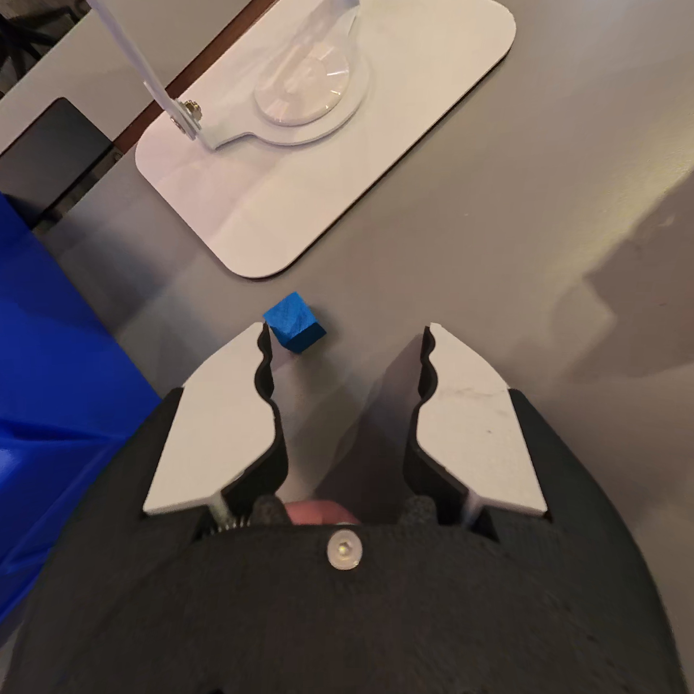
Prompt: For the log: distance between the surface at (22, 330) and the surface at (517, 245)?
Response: 22.5 cm

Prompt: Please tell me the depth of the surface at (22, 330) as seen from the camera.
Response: 11.9 cm

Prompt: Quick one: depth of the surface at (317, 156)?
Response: 17.8 cm

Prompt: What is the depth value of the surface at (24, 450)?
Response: 8.4 cm

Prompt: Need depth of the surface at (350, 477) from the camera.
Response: 13.8 cm

